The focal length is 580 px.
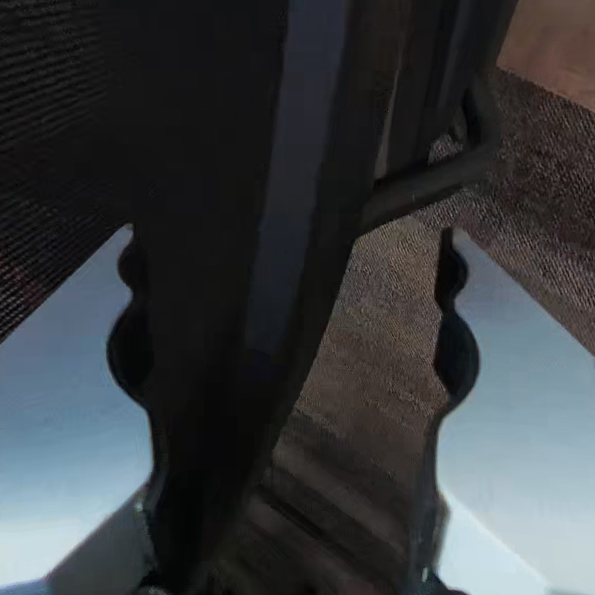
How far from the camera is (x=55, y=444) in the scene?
77 mm

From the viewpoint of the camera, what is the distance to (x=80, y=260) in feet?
0.539

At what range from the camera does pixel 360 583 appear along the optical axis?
5.917 ft

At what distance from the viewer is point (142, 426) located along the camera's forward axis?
0.080 meters

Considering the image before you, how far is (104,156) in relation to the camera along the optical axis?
0.164 meters

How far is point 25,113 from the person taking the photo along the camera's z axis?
140mm

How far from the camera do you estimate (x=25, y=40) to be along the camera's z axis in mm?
135
